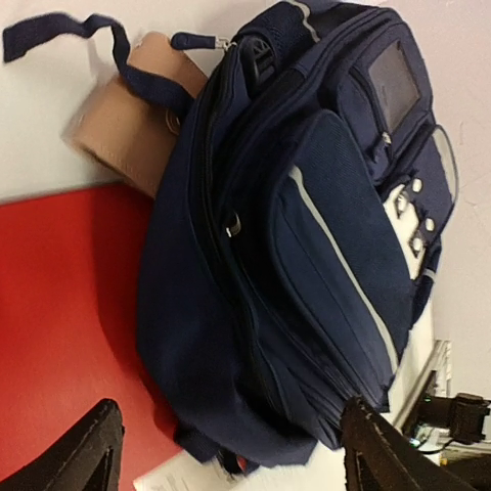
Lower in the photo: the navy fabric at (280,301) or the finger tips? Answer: The finger tips.
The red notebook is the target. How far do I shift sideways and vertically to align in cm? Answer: 10.6 cm to the left, 0.1 cm up.
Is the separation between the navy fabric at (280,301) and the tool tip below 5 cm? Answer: No.
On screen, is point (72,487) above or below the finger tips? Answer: Below.
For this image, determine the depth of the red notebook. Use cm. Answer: 15.4 cm.
